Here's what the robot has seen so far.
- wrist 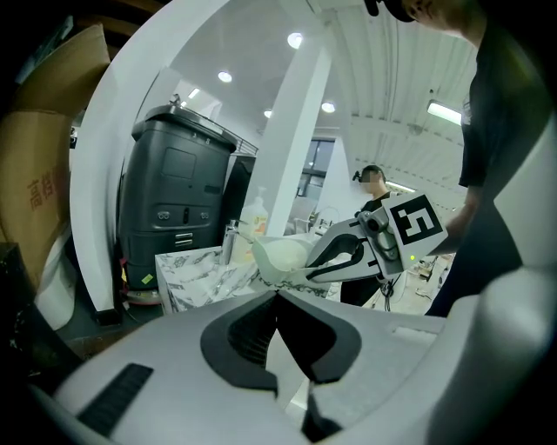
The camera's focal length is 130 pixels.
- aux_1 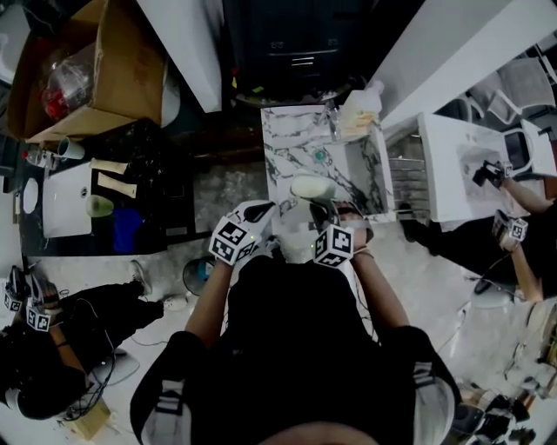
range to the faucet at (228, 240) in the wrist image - 43.7 cm.
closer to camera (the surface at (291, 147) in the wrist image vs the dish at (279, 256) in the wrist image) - The dish at (279, 256) in the wrist image.
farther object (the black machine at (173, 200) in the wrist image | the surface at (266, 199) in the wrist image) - The surface at (266, 199) in the wrist image.
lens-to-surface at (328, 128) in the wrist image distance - 451.9 cm.
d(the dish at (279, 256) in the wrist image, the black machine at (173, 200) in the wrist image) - 62.8 cm.
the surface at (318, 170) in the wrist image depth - 576.8 cm.
